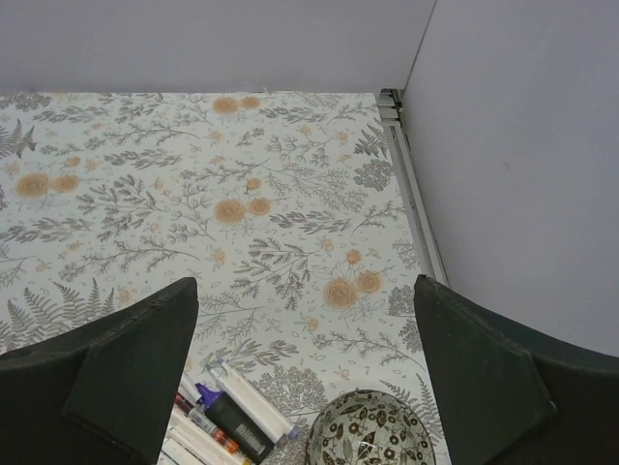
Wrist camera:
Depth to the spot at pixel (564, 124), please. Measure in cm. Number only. 32.1
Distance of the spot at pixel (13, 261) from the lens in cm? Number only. 44.5
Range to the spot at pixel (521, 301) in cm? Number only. 38.0
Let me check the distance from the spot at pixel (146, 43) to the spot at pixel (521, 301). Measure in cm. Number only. 59.1
